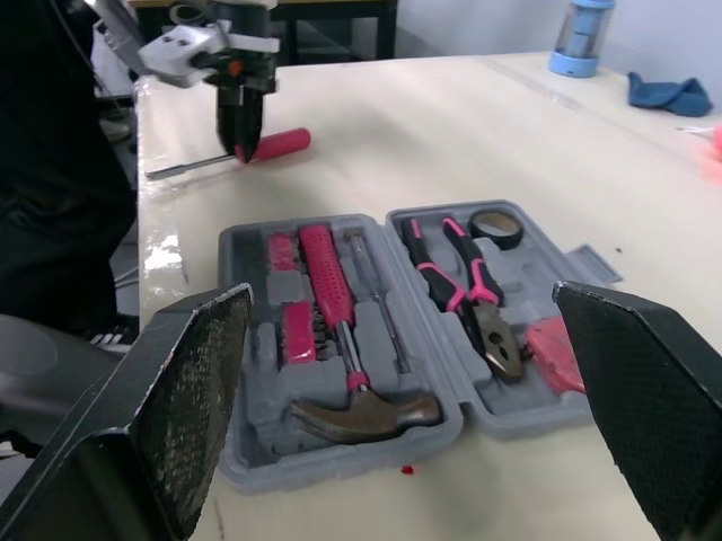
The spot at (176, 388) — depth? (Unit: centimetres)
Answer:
Depth: 6.4 centimeters.
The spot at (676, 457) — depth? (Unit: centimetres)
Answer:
Depth: 6.3 centimeters.
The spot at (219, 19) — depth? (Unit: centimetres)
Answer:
Depth: 34.4 centimeters.
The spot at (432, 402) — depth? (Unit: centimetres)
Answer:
Depth: 23.0 centimeters.
